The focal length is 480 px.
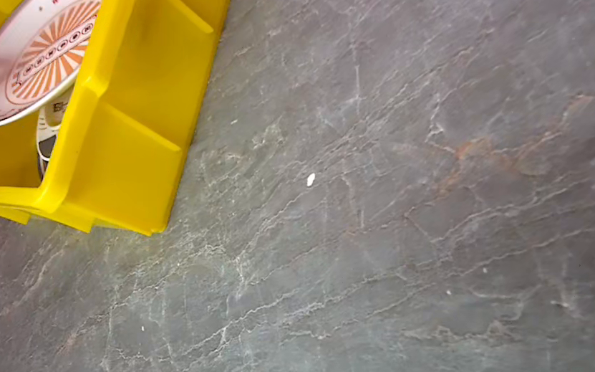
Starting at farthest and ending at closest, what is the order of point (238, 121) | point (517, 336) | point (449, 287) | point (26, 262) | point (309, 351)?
point (26, 262) → point (238, 121) → point (309, 351) → point (449, 287) → point (517, 336)

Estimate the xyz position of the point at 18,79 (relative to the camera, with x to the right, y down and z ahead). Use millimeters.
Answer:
(-235, -81, 417)

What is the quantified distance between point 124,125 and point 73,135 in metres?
0.041

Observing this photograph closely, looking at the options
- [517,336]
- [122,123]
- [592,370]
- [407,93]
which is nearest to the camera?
[592,370]

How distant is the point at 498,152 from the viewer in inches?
9.04

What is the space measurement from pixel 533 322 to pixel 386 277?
0.071 m

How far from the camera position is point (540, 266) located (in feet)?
0.653

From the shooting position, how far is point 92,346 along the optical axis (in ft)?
1.261

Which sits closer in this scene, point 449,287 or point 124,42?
point 449,287

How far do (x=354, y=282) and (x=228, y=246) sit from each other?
106 mm

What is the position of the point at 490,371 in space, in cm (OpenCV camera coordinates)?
(8.1, 7.3, 19.5)

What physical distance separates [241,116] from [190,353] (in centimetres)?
16.3

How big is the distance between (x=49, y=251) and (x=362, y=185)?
376 millimetres

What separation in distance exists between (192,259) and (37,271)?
25.3cm

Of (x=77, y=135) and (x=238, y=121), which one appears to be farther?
(x=238, y=121)

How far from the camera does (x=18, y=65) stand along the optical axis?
43.4 cm

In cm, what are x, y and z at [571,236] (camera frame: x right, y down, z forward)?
(11.1, 2.0, 19.7)

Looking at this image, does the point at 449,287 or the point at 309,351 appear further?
the point at 309,351

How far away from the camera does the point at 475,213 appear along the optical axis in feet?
0.741

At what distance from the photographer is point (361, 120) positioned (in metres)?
0.290

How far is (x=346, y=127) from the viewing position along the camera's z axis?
0.966 feet

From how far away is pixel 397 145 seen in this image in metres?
0.267

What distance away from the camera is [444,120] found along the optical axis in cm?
25.5
